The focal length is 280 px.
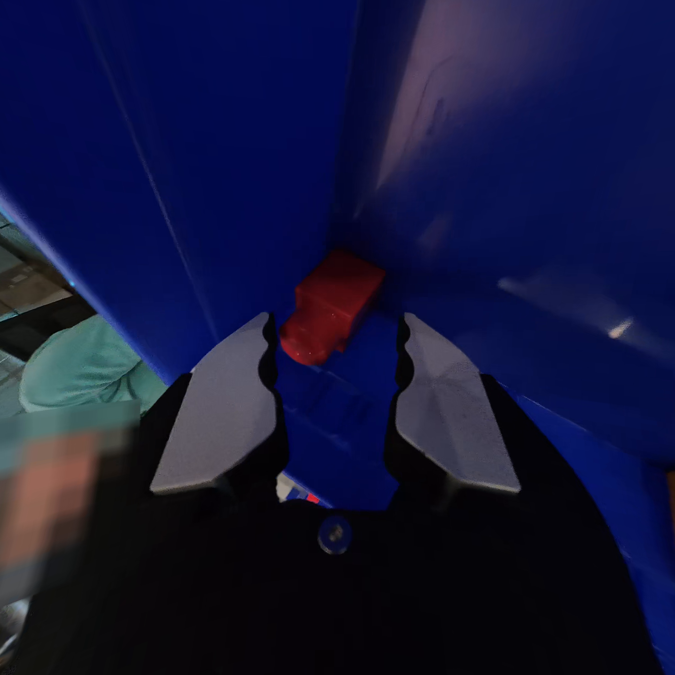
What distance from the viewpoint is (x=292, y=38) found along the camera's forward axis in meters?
0.071

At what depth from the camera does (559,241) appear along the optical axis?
99 millimetres

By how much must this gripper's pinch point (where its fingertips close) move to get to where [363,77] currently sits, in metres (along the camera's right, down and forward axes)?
(0.009, -0.076, -0.049)

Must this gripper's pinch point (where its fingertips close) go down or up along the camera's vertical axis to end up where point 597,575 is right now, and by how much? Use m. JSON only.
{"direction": "down", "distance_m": 0.050}

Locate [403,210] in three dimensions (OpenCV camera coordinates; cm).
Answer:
(2.8, -5.4, 11.9)

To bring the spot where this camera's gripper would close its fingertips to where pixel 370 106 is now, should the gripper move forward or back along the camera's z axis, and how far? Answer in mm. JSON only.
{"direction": "back", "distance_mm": 44}

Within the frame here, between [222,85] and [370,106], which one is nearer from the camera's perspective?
[222,85]

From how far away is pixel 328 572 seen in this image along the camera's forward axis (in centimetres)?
4.5

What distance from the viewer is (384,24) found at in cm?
8.3

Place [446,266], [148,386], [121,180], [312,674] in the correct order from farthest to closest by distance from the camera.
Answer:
[148,386], [446,266], [121,180], [312,674]

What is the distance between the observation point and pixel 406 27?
81mm

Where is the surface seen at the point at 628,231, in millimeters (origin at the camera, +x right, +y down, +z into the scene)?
(90, -33, 87)

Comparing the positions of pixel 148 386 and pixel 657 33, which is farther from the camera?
pixel 148 386

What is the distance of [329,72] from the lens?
3.44 inches

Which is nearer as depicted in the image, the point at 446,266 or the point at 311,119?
the point at 311,119

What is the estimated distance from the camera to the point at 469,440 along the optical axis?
0.069m

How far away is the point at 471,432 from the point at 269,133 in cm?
9.9

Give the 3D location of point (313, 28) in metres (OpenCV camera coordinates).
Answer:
(-0.006, -0.081, 0.075)

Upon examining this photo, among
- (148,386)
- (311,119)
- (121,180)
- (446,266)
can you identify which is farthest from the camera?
(148,386)

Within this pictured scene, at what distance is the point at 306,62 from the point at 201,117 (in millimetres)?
37

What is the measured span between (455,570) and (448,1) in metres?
0.128

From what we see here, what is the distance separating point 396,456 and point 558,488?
3.4 centimetres

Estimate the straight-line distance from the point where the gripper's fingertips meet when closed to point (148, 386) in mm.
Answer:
696

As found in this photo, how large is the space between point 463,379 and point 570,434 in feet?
0.385

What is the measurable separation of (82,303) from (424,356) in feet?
2.652

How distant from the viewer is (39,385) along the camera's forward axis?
529 millimetres

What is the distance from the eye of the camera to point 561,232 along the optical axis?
97mm
